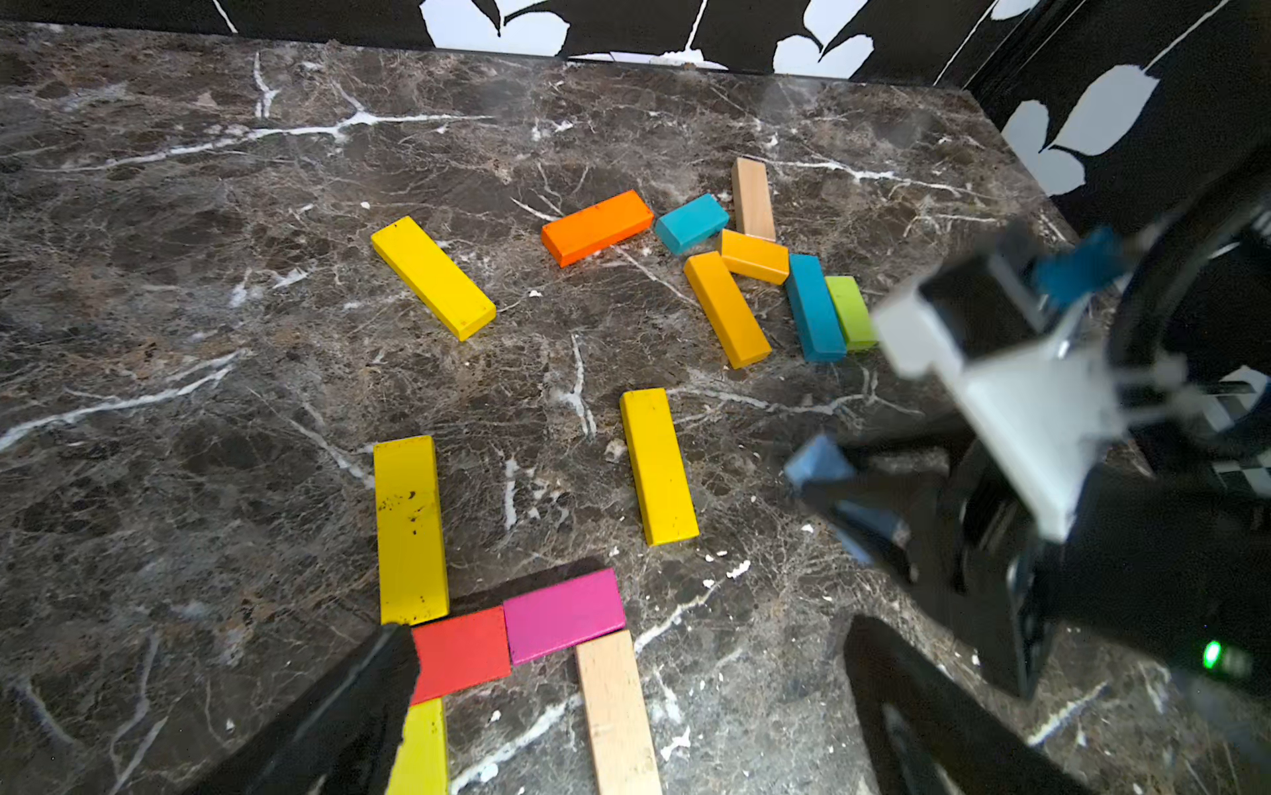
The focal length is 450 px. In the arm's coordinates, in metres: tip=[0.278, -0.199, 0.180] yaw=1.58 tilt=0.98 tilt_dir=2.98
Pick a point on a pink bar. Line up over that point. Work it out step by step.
Pink bar: at (563, 613)
Spot straight below the gripper: (554, 639)
Gap right in the image ~ 0.004 m
Gap up in the image ~ 0.011 m
Image right, in the arm's axes = (cos(yaw), sin(yaw)) = (cos(1.58), sin(1.58)) = (-0.009, 1.000)
Image up, in the arm's axes = (-sin(yaw), cos(yaw)) = (-1.000, -0.009)
Move = gap right * image right + gap up * image up = 0.004 * (-0.009, 1.000) + 0.011 * (-1.000, -0.009) = (-0.011, 0.004) m
New position = tip + move = (0.278, -0.199) + (-0.011, 0.004) = (0.267, -0.195) m
Length of the move = sqrt((-0.011)**2 + 0.004**2) = 0.012 m
Lined up already (within 0.02 m)? 0.012 < 0.02, so yes
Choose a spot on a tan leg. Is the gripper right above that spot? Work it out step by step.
Tan leg: at (615, 709)
Spot straight below the gripper: (554, 639)
Gap right in the image ~ 0.032 m
Gap up in the image ~ -0.029 m
Image right, in the arm's axes = (cos(yaw), sin(yaw)) = (cos(1.58), sin(1.58)) = (-0.009, 1.000)
Image up, in the arm's axes = (-sin(yaw), cos(yaw)) = (-1.000, -0.009)
Move = gap right * image right + gap up * image up = 0.032 * (-0.009, 1.000) + (-0.029) * (-1.000, -0.009) = (0.029, 0.032) m
New position = tip + move = (0.278, -0.199) + (0.029, 0.032) = (0.307, -0.167) m
Length of the move = sqrt(0.029**2 + 0.032**2) = 0.043 m
Lined up (within 0.02 m)? 0.043 >= 0.02, so no
